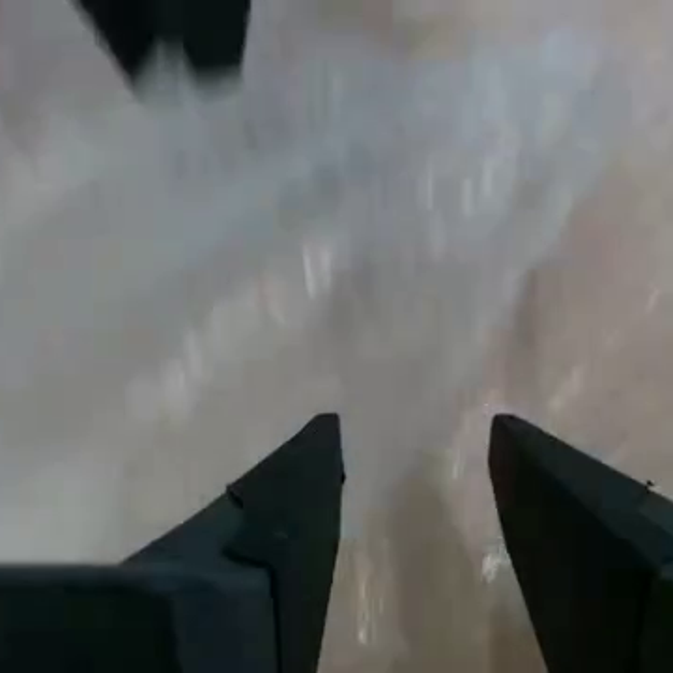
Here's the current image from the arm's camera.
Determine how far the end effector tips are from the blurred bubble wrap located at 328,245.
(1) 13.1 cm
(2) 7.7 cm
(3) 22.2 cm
(2) 7.7 cm
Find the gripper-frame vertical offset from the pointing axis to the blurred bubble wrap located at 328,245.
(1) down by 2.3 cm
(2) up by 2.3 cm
(2) up by 2.3 cm
